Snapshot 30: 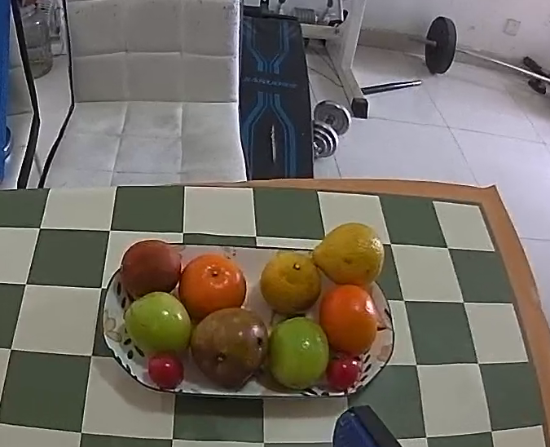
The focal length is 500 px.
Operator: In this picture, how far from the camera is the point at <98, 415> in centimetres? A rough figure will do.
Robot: 39
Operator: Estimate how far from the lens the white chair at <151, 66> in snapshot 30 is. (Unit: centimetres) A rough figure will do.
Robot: 110
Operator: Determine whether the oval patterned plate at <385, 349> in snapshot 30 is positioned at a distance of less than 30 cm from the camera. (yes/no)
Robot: no
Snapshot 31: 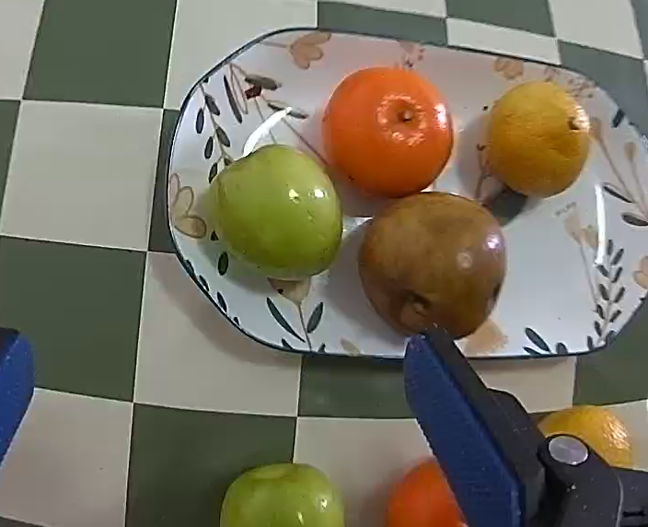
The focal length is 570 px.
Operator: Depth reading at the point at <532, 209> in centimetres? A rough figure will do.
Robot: 30
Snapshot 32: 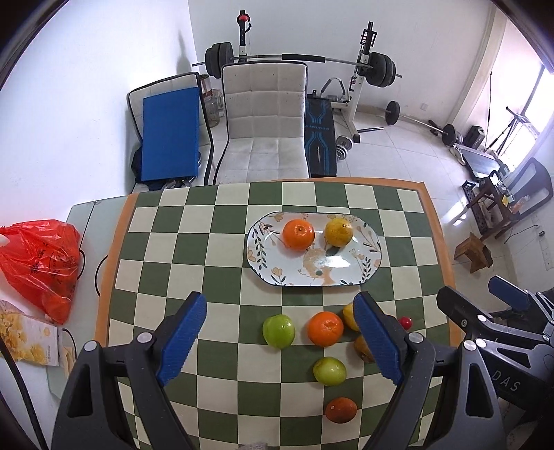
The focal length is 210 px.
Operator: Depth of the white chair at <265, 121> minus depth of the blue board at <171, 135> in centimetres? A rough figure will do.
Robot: 16
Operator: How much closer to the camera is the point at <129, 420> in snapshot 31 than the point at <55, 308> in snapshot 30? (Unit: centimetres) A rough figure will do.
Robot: 19
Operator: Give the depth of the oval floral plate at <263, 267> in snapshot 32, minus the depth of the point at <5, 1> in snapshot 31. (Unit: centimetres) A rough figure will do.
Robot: 14
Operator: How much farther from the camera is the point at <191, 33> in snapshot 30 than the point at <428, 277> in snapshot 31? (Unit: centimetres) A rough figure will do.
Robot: 83
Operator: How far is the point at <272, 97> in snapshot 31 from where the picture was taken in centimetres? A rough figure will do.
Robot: 27
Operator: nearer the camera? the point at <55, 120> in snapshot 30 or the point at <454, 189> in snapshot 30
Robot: point at <454, 189> in snapshot 30
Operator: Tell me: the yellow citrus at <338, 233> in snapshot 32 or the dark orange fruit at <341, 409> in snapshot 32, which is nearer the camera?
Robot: dark orange fruit
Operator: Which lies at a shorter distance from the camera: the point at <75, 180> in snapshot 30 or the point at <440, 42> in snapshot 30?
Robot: point at <75, 180> in snapshot 30
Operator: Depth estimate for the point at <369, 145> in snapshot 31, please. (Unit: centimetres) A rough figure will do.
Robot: 24
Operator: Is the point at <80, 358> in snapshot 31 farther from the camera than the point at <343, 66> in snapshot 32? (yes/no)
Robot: no
